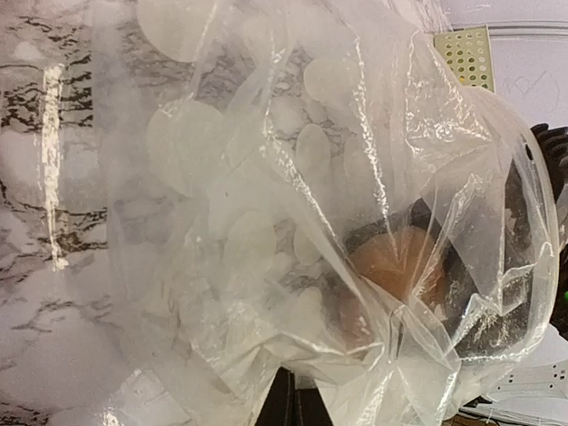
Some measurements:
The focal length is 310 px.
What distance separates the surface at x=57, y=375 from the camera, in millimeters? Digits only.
63
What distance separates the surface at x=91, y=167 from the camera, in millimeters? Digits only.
72
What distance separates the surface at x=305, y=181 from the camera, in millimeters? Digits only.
144
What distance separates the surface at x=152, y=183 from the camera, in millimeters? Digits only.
87
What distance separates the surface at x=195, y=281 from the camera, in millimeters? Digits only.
102
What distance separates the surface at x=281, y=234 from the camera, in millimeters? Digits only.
134
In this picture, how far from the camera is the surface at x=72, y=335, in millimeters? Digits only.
68
